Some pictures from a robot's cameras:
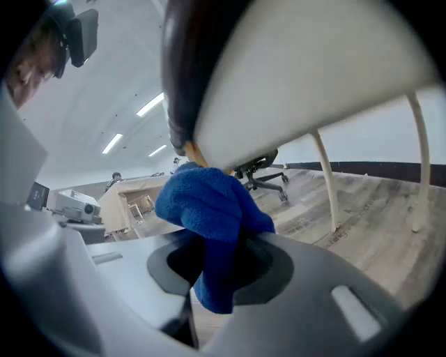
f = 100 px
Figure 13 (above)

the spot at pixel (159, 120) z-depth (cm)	362.8
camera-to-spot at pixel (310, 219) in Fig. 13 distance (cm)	37.4
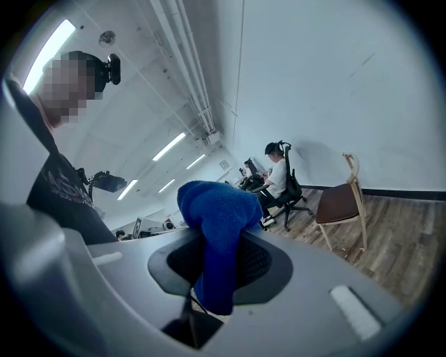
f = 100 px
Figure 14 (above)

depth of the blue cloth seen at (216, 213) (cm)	7.9
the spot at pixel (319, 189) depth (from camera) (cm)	134.6
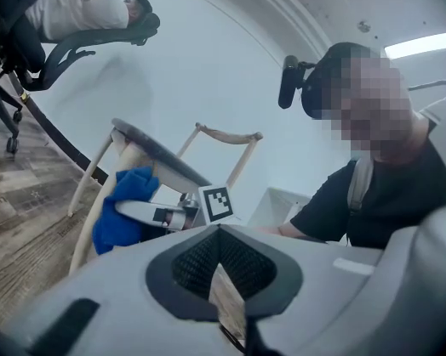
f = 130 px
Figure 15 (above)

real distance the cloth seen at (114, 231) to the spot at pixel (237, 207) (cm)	107.8
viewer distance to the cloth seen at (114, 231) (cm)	15.3
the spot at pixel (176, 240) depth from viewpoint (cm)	8.3
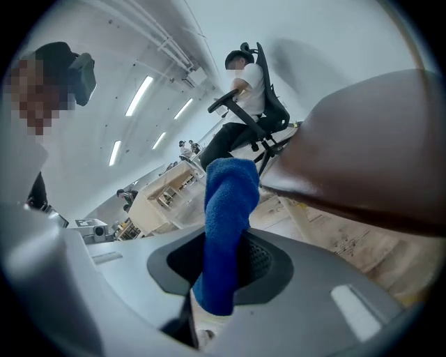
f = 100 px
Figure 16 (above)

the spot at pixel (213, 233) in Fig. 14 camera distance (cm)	7.6
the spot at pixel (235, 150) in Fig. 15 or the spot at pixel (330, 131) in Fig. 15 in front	spot at pixel (235, 150) in Fig. 15
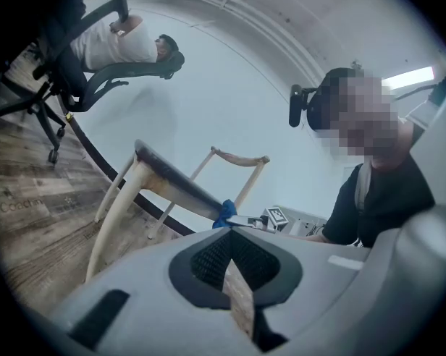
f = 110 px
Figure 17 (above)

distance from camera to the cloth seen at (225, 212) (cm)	31.4
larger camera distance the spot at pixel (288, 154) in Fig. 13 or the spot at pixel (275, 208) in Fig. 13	spot at pixel (288, 154) in Fig. 13
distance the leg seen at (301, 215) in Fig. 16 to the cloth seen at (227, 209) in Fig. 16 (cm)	17.2
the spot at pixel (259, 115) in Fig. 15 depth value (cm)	116.4
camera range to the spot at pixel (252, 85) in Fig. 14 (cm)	118.1
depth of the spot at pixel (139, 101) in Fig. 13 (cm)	243.3
